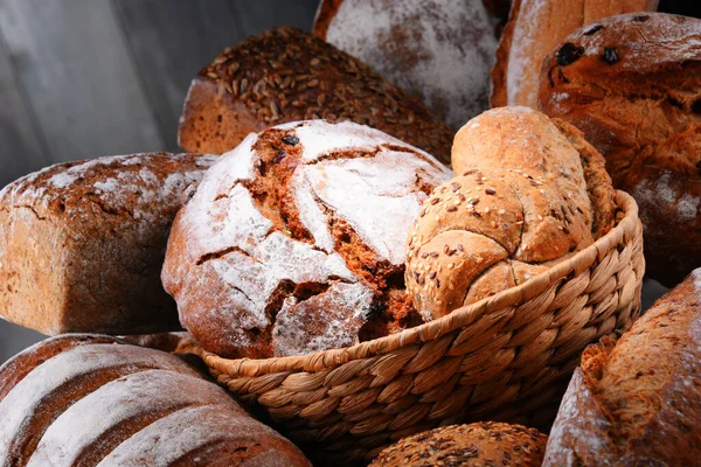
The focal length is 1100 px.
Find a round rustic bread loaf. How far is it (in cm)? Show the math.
Location: (298, 239)
Edge pixels: (184, 323), (424, 153)
Size in the image = sqrt((424 - 184)**2 + (323 - 153)**2) = 294 px
Actual size ~ 20.8 cm
Depth = focal length * actual size / size in the image = 1100 * 20.8 / 294 = 77.8 cm
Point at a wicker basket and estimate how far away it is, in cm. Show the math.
Location: (452, 356)
Edge pixels: (273, 423), (641, 283)
Size in the image = sqrt((641 - 273)**2 + (423 - 283)**2) = 394 px
Actual size ~ 24.9 cm
Depth = focal length * actual size / size in the image = 1100 * 24.9 / 394 = 69.5 cm
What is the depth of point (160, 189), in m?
0.879
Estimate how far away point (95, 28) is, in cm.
112.0
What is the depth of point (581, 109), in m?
0.865
